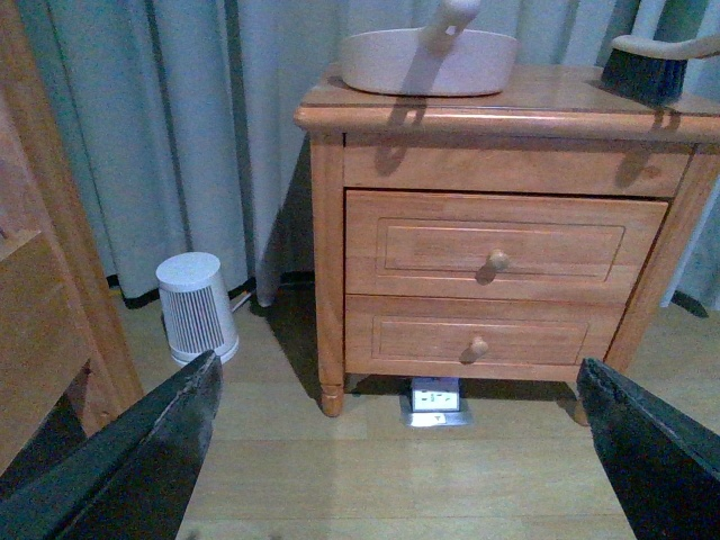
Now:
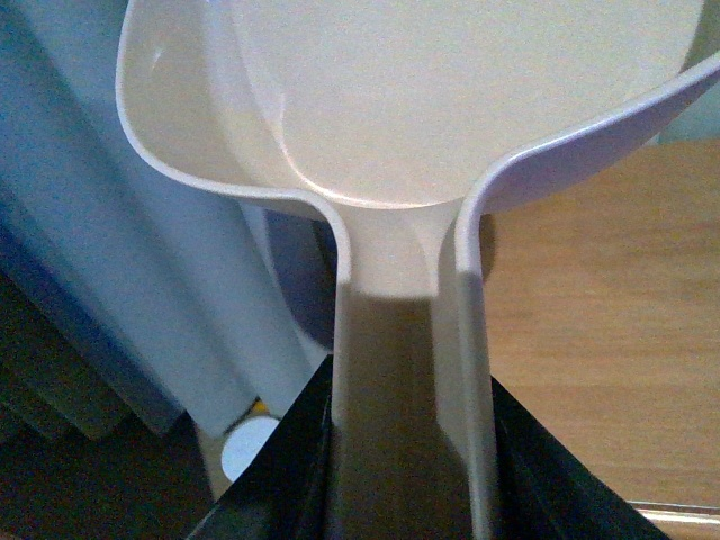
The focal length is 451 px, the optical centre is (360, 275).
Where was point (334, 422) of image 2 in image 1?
on the gripper
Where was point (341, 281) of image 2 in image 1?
moved
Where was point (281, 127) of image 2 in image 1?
out of view
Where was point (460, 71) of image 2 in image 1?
out of view
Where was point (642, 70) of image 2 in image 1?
out of view
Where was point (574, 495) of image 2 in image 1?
on the gripper
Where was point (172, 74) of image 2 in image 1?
out of view
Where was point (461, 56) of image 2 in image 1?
out of view
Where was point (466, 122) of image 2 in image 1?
out of view
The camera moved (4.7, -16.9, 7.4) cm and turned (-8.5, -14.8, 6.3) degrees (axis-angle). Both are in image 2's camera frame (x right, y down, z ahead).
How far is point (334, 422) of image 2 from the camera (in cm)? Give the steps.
Same point in image 1: it moves with the camera, so can't triangulate
Depth ≈ 7.7 cm
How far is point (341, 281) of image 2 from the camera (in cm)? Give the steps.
Same point in image 1: it moved, so can't triangulate
Depth ≈ 8.8 cm
